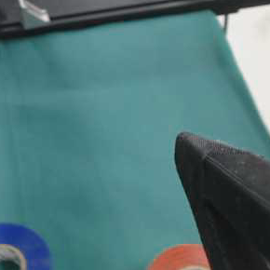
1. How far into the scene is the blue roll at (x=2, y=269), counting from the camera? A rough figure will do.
44 cm
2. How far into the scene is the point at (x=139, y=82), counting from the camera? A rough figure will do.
60 cm
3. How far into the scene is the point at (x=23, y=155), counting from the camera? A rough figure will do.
52 cm
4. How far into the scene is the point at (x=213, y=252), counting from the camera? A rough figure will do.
14 cm
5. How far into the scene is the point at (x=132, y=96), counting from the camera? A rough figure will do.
58 cm
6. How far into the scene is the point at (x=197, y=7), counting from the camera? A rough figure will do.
68 cm
